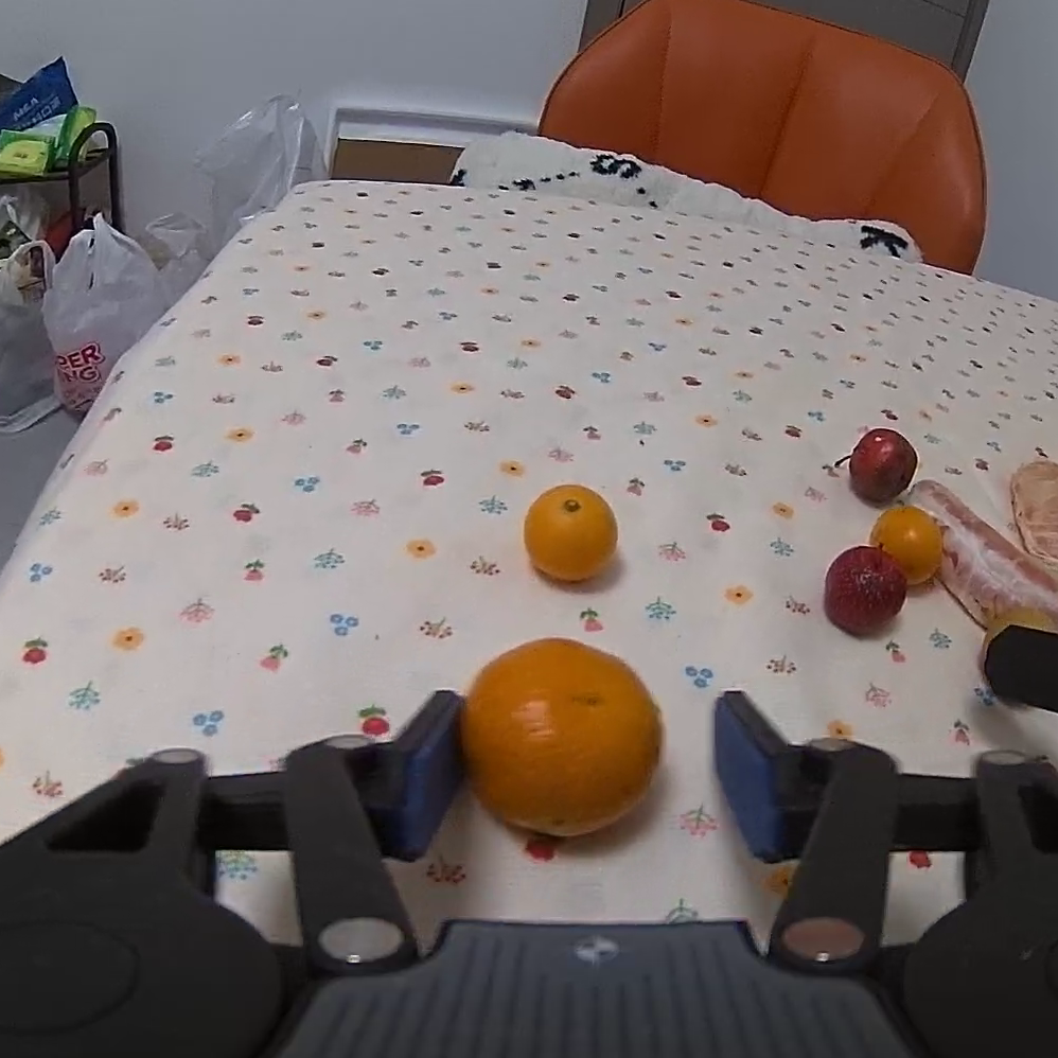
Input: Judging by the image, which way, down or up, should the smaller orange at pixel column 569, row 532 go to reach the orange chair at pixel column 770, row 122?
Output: up
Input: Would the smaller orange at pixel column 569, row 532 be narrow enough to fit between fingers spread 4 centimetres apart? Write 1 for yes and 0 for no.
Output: 1
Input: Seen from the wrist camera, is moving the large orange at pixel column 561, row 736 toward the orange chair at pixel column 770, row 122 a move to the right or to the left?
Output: right
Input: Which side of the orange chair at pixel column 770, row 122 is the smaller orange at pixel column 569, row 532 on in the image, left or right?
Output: left
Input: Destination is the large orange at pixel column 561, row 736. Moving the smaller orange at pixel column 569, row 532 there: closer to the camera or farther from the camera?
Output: closer
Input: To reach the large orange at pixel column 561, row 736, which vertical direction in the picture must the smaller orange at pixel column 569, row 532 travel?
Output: down
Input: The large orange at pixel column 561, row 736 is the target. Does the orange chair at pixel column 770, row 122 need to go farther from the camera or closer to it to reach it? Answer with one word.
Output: closer
